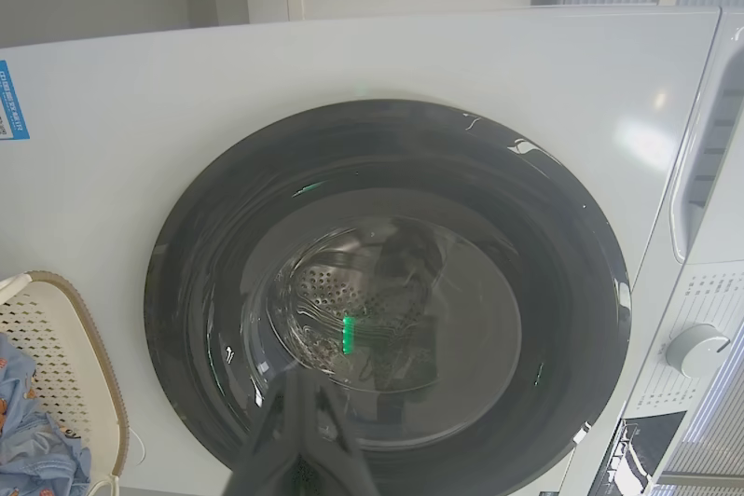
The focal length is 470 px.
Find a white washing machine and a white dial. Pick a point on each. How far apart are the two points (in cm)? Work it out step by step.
White washing machine: pixel (451, 206), depth ≈ 38.7 cm
White dial: pixel (696, 353), depth ≈ 43.0 cm
Gap in the image plane ≈ 28.1 cm
Depth gap = 43.0 - 38.7 = 4.3 cm
Straight-line distance = √(gap in the image plane² + depth gap²) = √(28.1² + 4.3²) = 28.4 cm
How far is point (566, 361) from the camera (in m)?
0.43
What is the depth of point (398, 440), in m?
0.55
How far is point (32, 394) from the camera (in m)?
0.52
